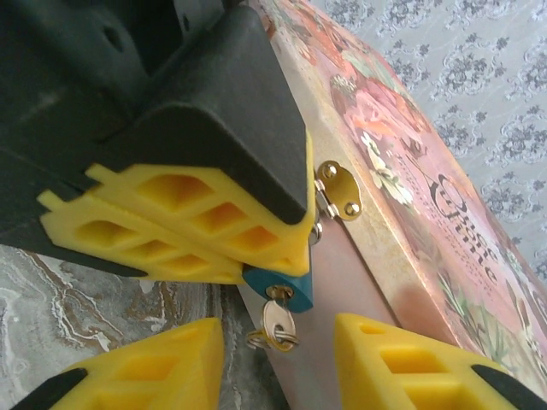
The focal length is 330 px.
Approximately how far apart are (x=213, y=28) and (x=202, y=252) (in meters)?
0.048

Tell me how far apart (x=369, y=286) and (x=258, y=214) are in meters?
0.068

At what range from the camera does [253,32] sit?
7.3 centimetres

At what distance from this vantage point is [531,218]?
1.477 feet

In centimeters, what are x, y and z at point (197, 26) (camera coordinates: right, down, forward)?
(-1.4, -3.3, 6.0)

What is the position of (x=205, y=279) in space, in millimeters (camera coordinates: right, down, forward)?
(-19, 21, 92)

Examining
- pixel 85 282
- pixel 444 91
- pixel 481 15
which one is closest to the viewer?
pixel 85 282

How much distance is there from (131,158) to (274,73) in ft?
0.148

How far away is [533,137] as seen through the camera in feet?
1.362

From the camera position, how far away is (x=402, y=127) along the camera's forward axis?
0.660 feet

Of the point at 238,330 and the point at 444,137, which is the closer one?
the point at 238,330

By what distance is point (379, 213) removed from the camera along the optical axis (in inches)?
4.51

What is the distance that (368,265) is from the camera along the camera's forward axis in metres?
0.116

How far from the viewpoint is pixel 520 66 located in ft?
1.297

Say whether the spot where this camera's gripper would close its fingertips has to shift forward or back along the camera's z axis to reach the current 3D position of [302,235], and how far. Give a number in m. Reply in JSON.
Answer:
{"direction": "back", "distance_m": 0.018}

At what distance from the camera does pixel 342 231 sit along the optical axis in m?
0.119

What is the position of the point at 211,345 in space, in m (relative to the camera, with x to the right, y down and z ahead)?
(-0.015, 0.034, 0.080)

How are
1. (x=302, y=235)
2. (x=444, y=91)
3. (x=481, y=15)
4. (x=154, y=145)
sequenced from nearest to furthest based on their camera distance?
(x=154, y=145) → (x=302, y=235) → (x=481, y=15) → (x=444, y=91)

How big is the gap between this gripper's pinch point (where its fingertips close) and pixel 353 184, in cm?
5.5

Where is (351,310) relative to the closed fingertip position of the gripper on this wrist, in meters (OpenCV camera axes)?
(0.026, 0.002, 0.025)

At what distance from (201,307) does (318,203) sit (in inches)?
3.44

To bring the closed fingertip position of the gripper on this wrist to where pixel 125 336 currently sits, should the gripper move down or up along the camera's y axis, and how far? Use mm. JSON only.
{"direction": "down", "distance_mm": 20}

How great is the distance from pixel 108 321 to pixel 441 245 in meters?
0.144

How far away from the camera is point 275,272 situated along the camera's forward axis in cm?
9.0

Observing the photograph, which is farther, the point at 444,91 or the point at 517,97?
the point at 444,91

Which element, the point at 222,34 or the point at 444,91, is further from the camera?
the point at 444,91
